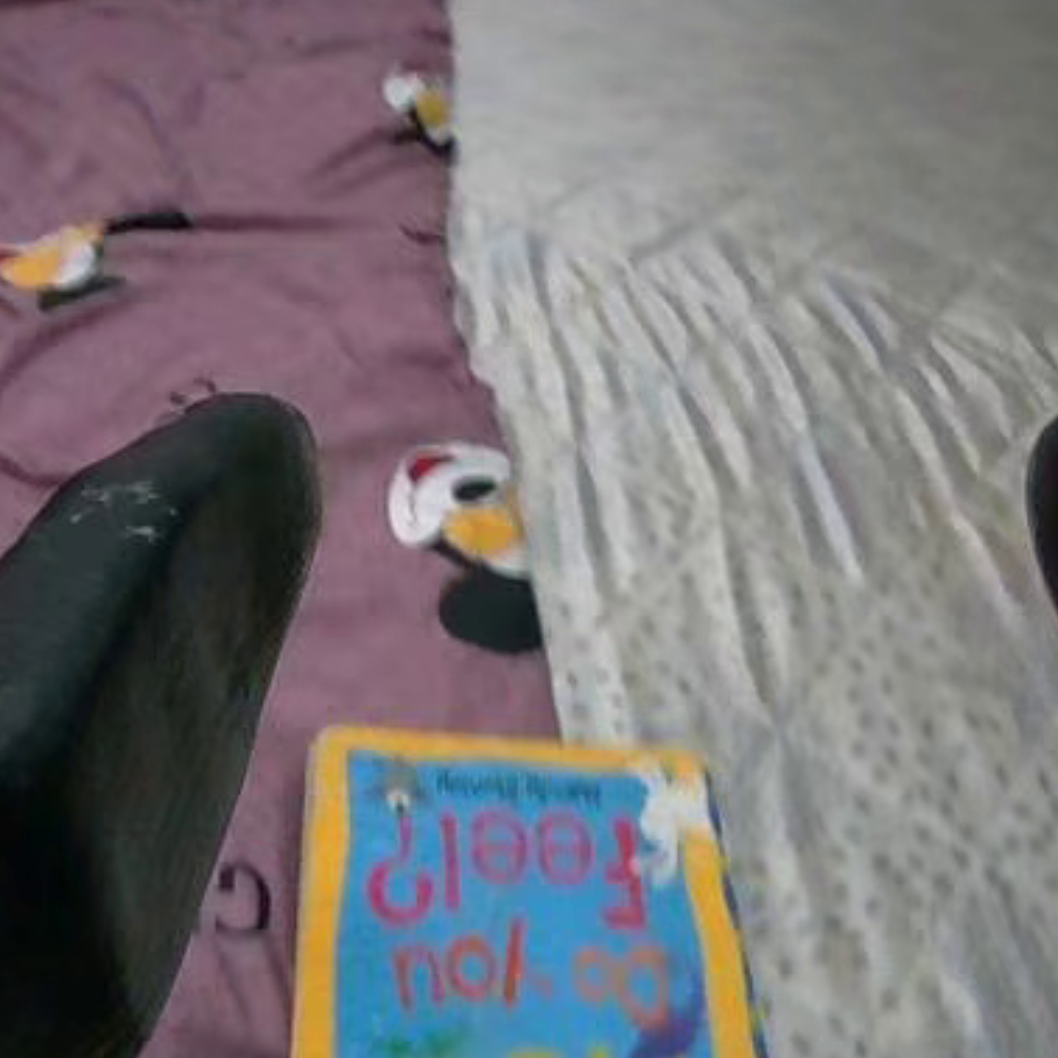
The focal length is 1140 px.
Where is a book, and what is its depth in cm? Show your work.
Pixel: (510, 913)
Endpoints: (300, 895), (726, 895)
Apparent span = 726 − 300 = 426 px
Physical span ≈ 15.8 cm
Distance from the camera = focal length × physical span / apparent span = 1140 × 15.8 / 426 = 42.3 cm
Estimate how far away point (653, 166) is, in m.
0.917
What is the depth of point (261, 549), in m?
0.091
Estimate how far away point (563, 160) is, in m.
0.907
